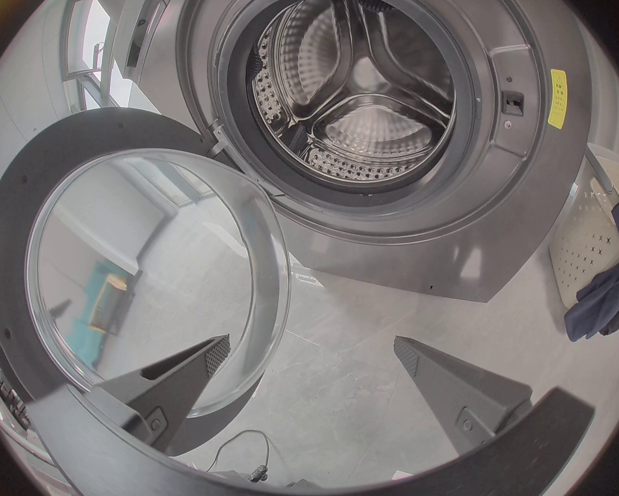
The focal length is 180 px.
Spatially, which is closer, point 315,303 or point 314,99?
point 314,99

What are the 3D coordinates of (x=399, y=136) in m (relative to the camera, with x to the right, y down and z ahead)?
(0.234, -0.290, 0.390)

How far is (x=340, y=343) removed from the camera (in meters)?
0.476

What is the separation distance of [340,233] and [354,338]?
0.310m

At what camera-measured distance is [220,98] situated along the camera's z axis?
0.188 metres

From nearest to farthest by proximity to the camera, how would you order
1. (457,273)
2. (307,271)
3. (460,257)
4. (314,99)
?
(460,257), (457,273), (314,99), (307,271)

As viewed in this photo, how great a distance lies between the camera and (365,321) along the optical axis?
0.479 m

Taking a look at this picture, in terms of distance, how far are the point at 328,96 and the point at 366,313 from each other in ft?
2.000

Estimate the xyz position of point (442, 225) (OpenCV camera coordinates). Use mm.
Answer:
(193, -33, 224)

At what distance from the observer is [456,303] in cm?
38.3

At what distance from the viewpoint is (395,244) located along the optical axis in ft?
1.012

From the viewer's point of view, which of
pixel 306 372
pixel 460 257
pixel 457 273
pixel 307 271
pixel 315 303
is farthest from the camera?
pixel 307 271

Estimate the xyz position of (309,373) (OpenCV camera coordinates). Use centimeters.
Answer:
(0.1, 36.9, 46.0)

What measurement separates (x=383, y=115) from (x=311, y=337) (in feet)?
2.161

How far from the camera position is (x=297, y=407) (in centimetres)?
41.0

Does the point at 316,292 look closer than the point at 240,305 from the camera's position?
Yes

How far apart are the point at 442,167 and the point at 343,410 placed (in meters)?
0.554

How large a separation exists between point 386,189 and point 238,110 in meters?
0.267

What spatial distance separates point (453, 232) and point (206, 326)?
1004 millimetres

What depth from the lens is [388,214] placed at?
258mm

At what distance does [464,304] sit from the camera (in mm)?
370

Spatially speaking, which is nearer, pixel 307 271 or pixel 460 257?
pixel 460 257

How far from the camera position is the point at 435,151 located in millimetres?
194
